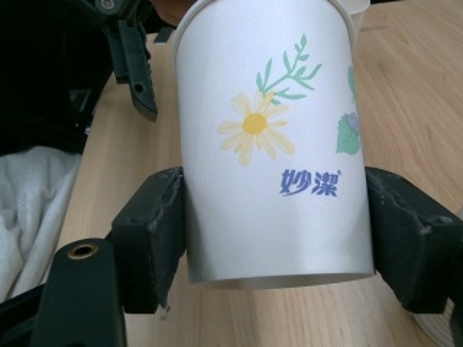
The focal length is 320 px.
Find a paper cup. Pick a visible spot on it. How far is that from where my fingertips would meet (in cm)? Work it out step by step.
Where the fingertips would meet: pixel (271, 191), depth ≈ 11.2 cm
Paper cup: pixel (279, 229), depth ≈ 7.4 cm
Ahead = object depth - fingertip depth = 7.4 - 11.2 = -3.8 cm
Right of the fingertips ≈ -0.1 cm
Down from the fingertips ≈ 0.7 cm
Total distance = √(ahead² + right² + down²) = √((-3.8)² + (-0.1)² + 0.7²) = 3.9 cm
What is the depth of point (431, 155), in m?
0.290
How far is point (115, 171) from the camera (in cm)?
30.6
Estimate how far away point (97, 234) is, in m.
0.262
